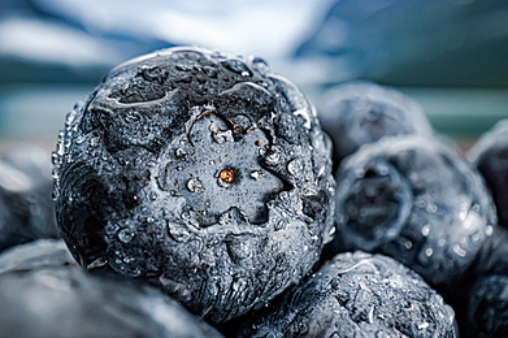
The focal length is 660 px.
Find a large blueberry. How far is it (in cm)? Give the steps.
Position in the image: (195, 178)
Opposite edges: (63, 131), (330, 228)
Size in the image = sqrt((330 - 63)^2 + (228 - 131)^2) = 284 px
Real size ≈ 1.6 cm
Distance = focal length * real size / size in the image = 660 * 1.6 / 284 = 3.7 cm
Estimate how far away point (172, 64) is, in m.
0.039
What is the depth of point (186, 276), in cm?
3.6
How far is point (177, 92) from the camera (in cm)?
3.7
